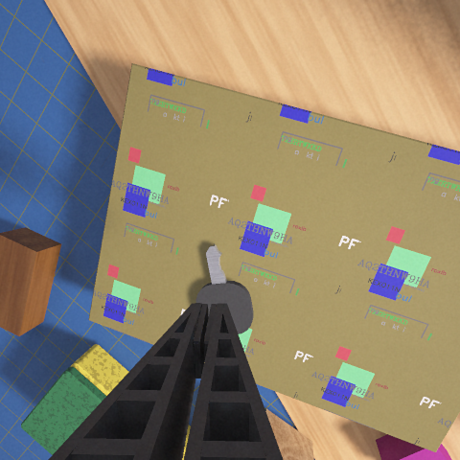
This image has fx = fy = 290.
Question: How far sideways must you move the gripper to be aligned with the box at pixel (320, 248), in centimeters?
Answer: 4.6 cm to the right

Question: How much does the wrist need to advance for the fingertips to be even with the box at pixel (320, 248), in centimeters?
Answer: 4.1 cm

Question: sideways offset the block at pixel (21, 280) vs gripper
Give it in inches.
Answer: 4.9 in to the left

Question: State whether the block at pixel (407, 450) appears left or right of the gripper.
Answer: right

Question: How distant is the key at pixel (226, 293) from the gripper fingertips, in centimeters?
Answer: 4.4 cm

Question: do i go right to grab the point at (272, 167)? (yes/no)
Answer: yes

